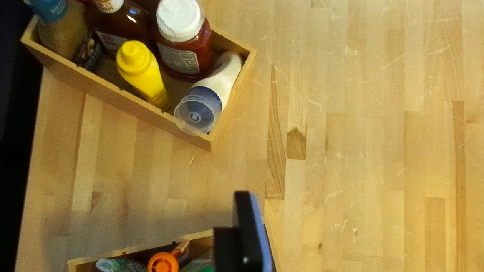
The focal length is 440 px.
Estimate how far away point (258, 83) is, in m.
0.66
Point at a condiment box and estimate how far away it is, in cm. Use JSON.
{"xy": [102, 84], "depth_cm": 57.2}
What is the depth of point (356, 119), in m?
0.65
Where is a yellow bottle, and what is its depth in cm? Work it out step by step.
Position in the image: (138, 68)
Endpoints: (133, 85), (158, 65)
Span in the image = √((158 − 133)² + (85 − 65)²) = 32 px
Physical span ≈ 3.9 cm
Distance = focal length × physical span / span in the image = 440 × 3.9 / 32 = 53.6 cm
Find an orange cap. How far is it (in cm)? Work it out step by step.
Position in the image: (163, 265)
Endpoints: (147, 268), (178, 268)
Span in the image = 178 − 147 = 31 px
Physical span ≈ 3.2 cm
Distance = focal length × physical span / span in the image = 440 × 3.2 / 31 = 45.4 cm
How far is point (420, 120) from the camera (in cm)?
64.0
